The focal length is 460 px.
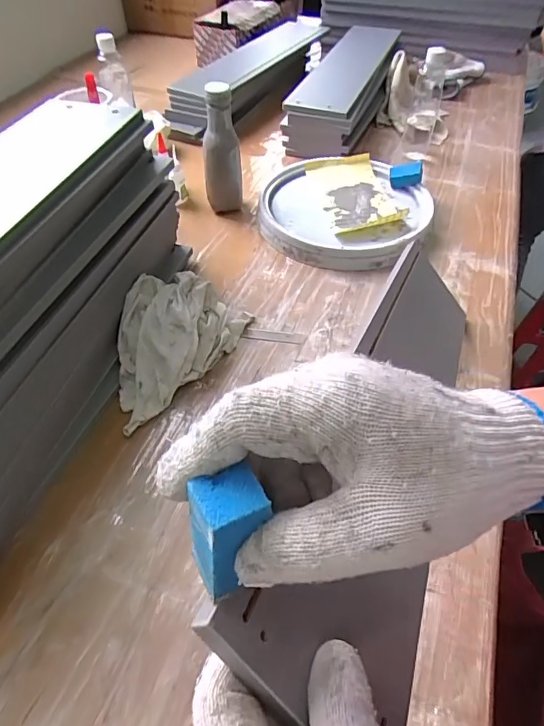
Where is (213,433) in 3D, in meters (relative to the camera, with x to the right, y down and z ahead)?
(-0.021, 0.026, 0.169)

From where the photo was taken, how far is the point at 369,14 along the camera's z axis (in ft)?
4.401

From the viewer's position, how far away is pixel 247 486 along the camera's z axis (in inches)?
6.73

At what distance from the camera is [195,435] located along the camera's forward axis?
0.573ft

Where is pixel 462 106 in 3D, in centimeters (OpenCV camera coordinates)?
(48.2, -64.8, 117.3)

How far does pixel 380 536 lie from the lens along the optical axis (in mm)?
157

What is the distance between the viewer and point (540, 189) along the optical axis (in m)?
1.270

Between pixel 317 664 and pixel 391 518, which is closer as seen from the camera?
pixel 391 518

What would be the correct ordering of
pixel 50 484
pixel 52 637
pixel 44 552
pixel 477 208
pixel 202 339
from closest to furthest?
1. pixel 52 637
2. pixel 44 552
3. pixel 50 484
4. pixel 202 339
5. pixel 477 208

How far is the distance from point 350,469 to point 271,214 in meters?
0.701

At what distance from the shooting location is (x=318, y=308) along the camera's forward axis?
66.9cm

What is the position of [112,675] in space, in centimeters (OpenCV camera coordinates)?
(-13.3, 26.0, 38.6)

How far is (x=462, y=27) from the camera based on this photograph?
123.0cm

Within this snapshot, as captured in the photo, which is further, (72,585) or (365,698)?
(72,585)

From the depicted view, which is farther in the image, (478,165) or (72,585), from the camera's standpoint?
(478,165)

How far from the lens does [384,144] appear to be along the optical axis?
3.377ft

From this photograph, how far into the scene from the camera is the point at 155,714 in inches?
14.41

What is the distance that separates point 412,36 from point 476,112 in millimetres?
332

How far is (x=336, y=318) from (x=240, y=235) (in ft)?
0.837

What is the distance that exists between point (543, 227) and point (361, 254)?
3.224 ft

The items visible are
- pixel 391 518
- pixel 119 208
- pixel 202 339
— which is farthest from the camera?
pixel 119 208

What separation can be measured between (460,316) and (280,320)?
9.97 inches

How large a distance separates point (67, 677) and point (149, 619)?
0.075 m
